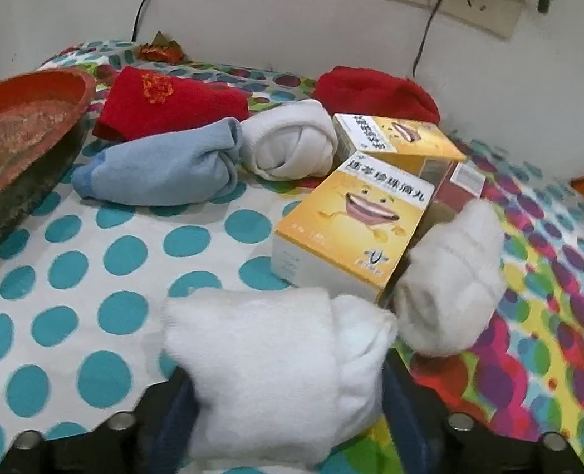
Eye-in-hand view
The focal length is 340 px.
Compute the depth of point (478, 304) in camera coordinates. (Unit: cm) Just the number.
12.0
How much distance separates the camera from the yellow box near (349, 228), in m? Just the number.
0.145
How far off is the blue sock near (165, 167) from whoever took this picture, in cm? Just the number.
16.1
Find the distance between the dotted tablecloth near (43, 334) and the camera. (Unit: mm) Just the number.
120
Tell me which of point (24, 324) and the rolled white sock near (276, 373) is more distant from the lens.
point (24, 324)
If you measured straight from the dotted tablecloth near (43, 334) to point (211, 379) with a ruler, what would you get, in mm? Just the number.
94
